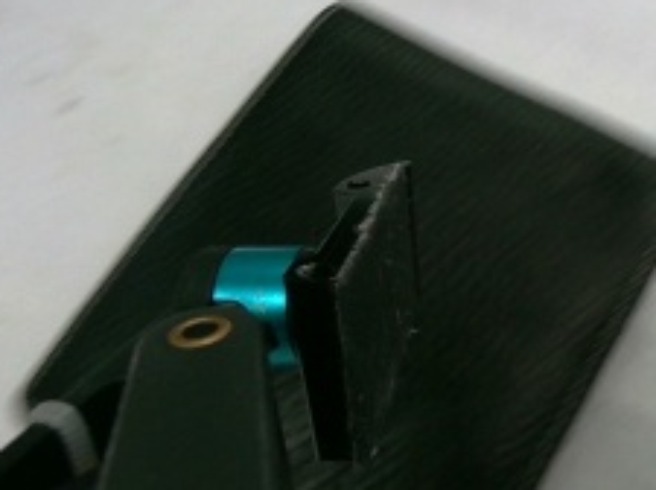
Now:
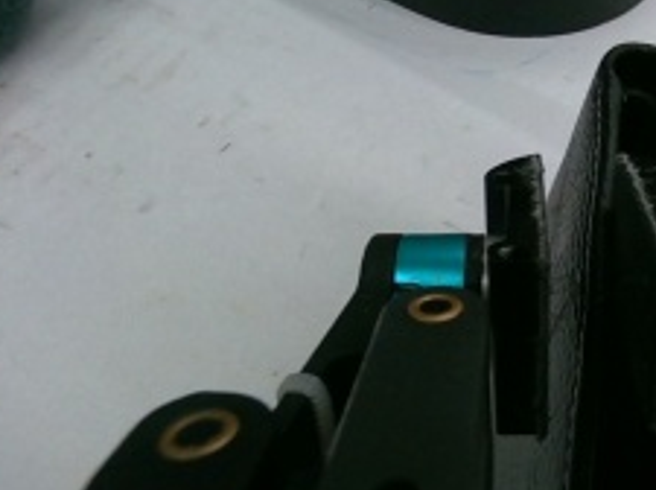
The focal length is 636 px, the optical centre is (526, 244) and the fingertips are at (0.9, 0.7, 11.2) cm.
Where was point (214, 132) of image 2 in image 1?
[53, 89]
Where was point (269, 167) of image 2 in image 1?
[127, 120]
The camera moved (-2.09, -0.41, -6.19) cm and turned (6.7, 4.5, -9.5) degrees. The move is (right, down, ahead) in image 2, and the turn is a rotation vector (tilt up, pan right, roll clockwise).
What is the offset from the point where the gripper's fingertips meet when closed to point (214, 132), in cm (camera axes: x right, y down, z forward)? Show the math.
In image 1: (53, 89)
Lens distortion: small
Without the rotation = (53, 89) rotated by (-6.7, -4.5, 9.5) degrees = (14, 77)
Disparity in x = 14 - 214 = -200 px
Pixels from centre = 14 - 526 = -512 px
Depth = (focal length · move right - pixels from centre · move ahead) / disparity = (636 · (-2.09) - (-512) · (-6.19)) / (-200) = (-1329.24 - 3169.28) / (-200) = -4498.52 / (-200) = 22.5 cm
Right of the camera = (x - centre x) · depth / focal length = (214 - 526) · 22.5 / 636 = -11.0 cm
Down from the camera = (y - centre y) · depth / focal length = (132 - 244) · 22.5 / 636 = -4.0 cm
Offset = (right, down, depth) - fingertips = (-11.0, -4.0, 22.5) - (0.9, 0.7, 11.2) = (-11.9, -4.7, 11.3) cm
Between the fingers? no
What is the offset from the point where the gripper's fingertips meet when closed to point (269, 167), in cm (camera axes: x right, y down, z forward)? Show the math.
In image 1: (127, 120)
Lens distortion: small
Without the rotation = (127, 120) rotated by (-6.7, -4.5, 9.5) degrees = (85, 121)
Disparity in x = 85 - 269 = -184 px
Pixels from centre = 85 - 526 = -441 px
Depth = (focal length · move right - pixels from centre · move ahead) / disparity = (636 · (-2.09) - (-441) · (-6.19)) / (-184) = (-1329.24 - 2729.79) / (-184) = -4059.03 / (-184) = 22.1 cm
Right of the camera = (x - centre x) · depth / focal length = (269 - 526) · 22.1 / 636 = -8.9 cm
Down from the camera = (y - centre y) · depth / focal length = (167 - 244) · 22.1 / 636 = -2.7 cm
Offset = (right, down, depth) - fingertips = (-8.9, -2.7, 22.1) - (0.9, 0.7, 11.2) = (-9.8, -3.4, 10.9) cm
Between the fingers? no
